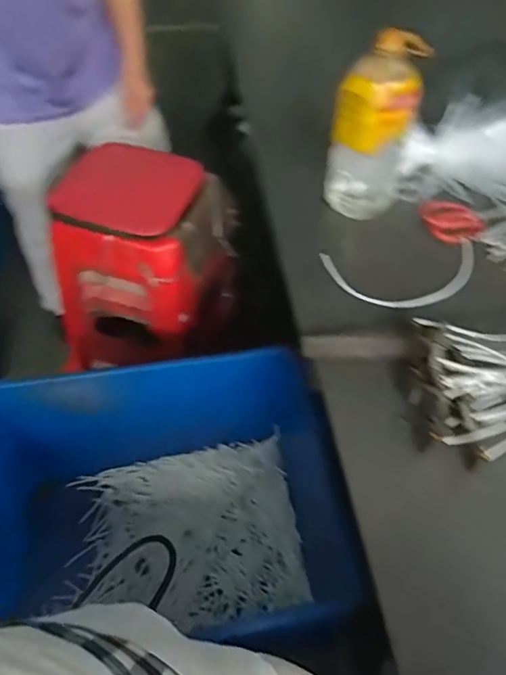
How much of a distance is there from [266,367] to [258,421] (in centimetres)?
19.4

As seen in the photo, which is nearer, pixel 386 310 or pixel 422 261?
pixel 386 310

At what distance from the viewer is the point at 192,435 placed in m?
1.09

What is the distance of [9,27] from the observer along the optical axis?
3.752 ft

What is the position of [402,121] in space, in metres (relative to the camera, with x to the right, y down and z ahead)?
(0.234, -0.339, 0.842)

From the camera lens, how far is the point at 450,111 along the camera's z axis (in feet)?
3.38

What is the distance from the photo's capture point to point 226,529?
102.4cm

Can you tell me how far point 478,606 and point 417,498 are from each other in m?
0.13

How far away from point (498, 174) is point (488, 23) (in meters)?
1.31

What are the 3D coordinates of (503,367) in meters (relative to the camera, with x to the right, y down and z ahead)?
(0.334, 0.040, 0.717)

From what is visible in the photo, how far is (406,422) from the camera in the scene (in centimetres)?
70.7

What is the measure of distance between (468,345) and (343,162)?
0.39m

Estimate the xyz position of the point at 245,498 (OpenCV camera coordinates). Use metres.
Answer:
(-0.014, 0.313, 1.045)

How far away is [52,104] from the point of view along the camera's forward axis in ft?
4.18

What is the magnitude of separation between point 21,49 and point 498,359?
1.16m

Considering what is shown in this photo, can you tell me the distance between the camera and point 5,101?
1.25m

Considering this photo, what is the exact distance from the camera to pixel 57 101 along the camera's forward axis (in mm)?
1269

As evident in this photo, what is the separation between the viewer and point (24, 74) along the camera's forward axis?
121.9 centimetres

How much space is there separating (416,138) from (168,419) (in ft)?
2.39

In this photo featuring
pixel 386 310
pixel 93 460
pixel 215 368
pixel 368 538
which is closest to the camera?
pixel 368 538

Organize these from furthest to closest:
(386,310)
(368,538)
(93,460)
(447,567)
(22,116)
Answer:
(22,116)
(93,460)
(386,310)
(368,538)
(447,567)

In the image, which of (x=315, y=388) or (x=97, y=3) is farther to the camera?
(x=97, y=3)

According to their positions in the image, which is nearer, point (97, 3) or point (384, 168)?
point (384, 168)
